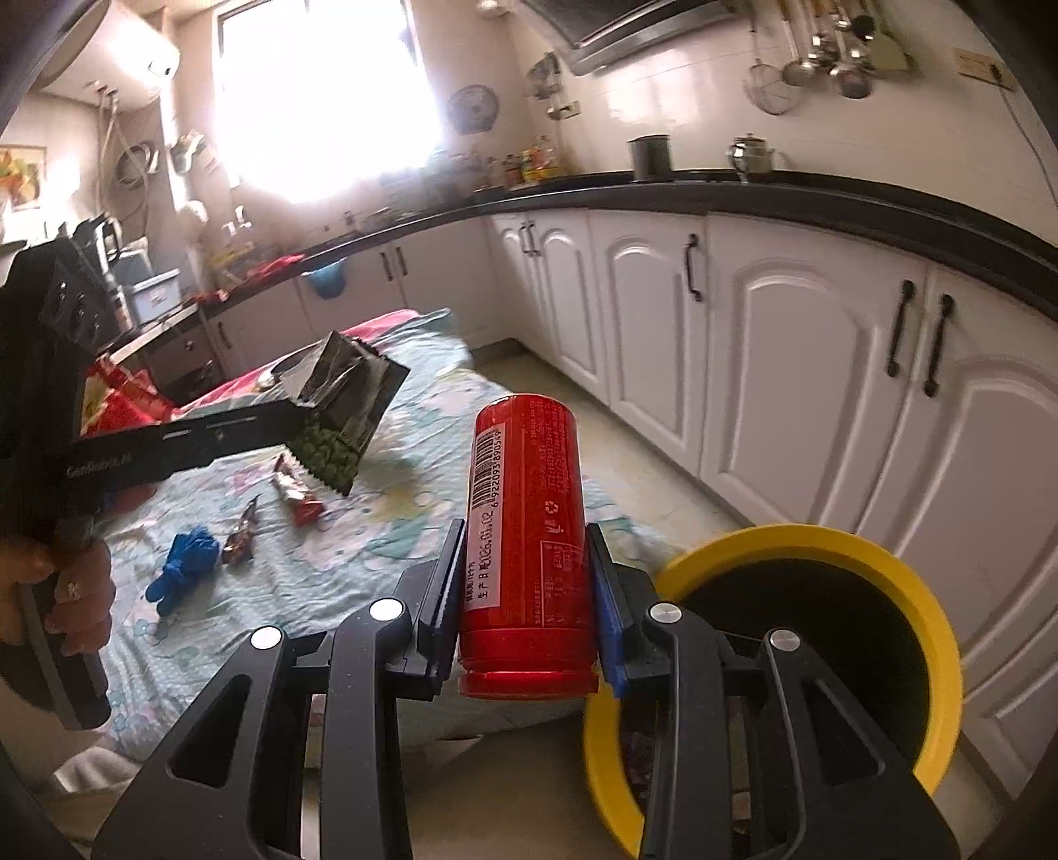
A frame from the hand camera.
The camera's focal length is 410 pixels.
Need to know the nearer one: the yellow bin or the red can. the red can
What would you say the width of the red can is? approximately 3cm
